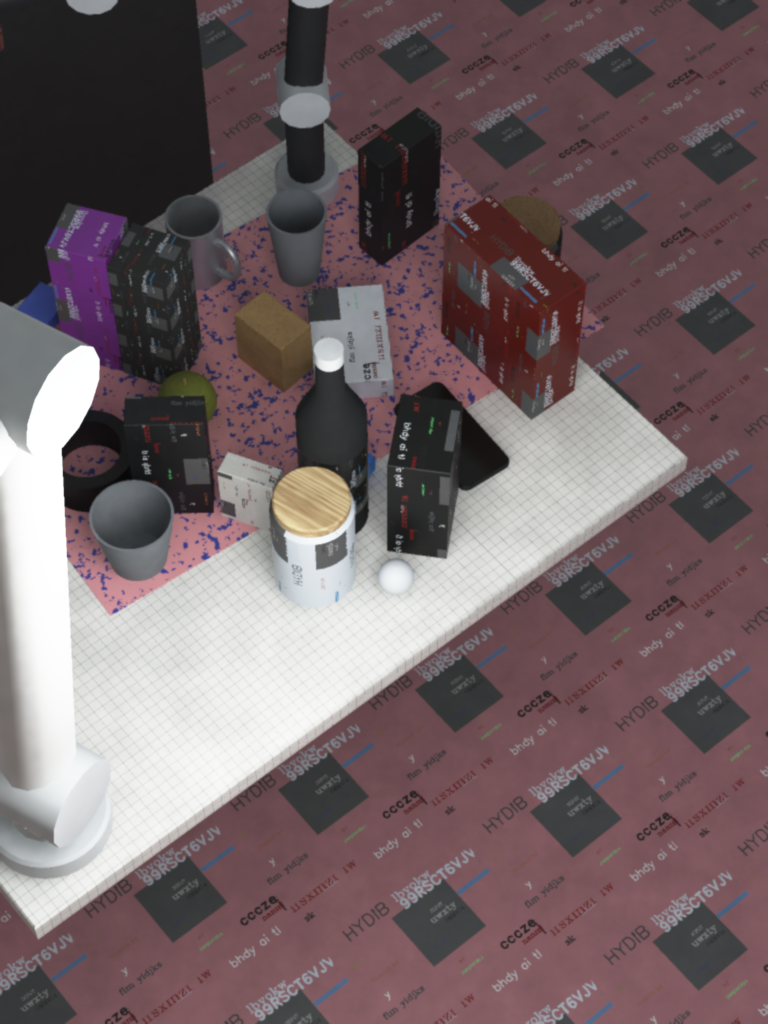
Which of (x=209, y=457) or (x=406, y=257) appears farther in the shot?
(x=406, y=257)

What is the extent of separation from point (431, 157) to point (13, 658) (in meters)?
0.906

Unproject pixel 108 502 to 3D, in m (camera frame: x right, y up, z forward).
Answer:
(-0.299, 0.010, 2.515)

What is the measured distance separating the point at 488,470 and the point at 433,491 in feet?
0.579

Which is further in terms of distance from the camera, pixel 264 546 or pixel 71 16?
pixel 71 16

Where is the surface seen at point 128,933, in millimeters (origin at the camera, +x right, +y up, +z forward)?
(-330, -545, 2996)

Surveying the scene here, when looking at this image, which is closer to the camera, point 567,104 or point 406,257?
point 406,257

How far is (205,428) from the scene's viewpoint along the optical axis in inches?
97.27

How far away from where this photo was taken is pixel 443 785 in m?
3.111

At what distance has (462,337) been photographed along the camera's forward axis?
2.681m

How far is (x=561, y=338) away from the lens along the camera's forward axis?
2.562m

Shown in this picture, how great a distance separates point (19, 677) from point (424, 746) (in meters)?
1.120

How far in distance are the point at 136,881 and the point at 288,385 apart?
2.486ft

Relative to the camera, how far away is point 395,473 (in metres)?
2.428

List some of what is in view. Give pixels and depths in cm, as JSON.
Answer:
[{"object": "box", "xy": [399, 186], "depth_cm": 268.5}]

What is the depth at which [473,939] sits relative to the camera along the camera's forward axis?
2991 millimetres

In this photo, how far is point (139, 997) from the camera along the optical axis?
9.676 feet

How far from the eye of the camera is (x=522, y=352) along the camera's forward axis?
2.575 meters
